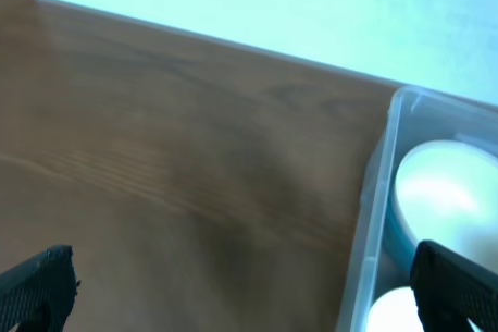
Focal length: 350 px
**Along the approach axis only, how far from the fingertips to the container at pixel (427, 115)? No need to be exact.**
0.34m from the fingertips.

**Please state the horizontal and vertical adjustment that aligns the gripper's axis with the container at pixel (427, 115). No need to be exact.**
Move the gripper 0.24m to the right and 0.10m down.

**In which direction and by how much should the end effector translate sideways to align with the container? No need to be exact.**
From here, 0.24m to the right.

